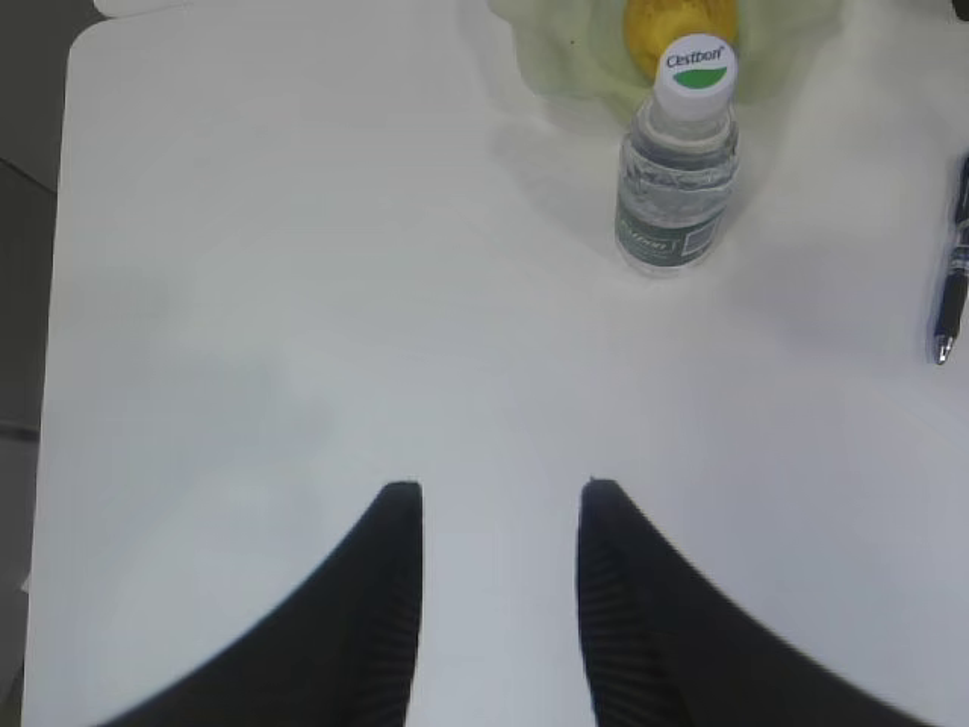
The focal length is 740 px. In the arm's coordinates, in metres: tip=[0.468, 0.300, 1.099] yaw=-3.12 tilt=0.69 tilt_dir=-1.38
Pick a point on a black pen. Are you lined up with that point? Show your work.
Black pen: pixel (957, 276)
Spot straight below the gripper: (565, 569)
Error right in the picture ~ 0.228 m
Error up in the picture ~ 0.162 m
Picture right, in the arm's axes = (cos(yaw), sin(yaw)) = (cos(-3.12), sin(-3.12)) = (-1.000, -0.022)
Picture up, in the arm's axes = (-sin(yaw), cos(yaw)) = (0.022, -1.000)
Move = error right * picture right + error up * picture up = 0.228 * (-1.000, -0.022) + 0.162 * (0.022, -1.000) = (-0.224, -0.167) m
New position = tip + move = (0.468, 0.300) + (-0.224, -0.167) = (0.244, 0.133) m
Distance to move = sqrt((-0.224)**2 + (-0.167)**2) = 0.279 m
Lined up (within 0.02 m)? 0.279 >= 0.02, so no
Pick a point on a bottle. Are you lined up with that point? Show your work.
Bottle: pixel (677, 165)
Spot straight below the gripper: (565, 569)
Error right in the picture ~ 0.061 m
Error up in the picture ~ 0.178 m
Picture right, in the arm's axes = (cos(yaw), sin(yaw)) = (cos(-3.12), sin(-3.12)) = (-1.000, -0.022)
Picture up, in the arm's axes = (-sin(yaw), cos(yaw)) = (0.022, -1.000)
Move = error right * picture right + error up * picture up = 0.061 * (-1.000, -0.022) + 0.178 * (0.022, -1.000) = (-0.057, -0.179) m
New position = tip + move = (0.468, 0.300) + (-0.057, -0.179) = (0.411, 0.121) m
Distance to move = sqrt((-0.057)**2 + (-0.179)**2) = 0.188 m
Lined up (within 0.02 m)? 0.188 >= 0.02, so no
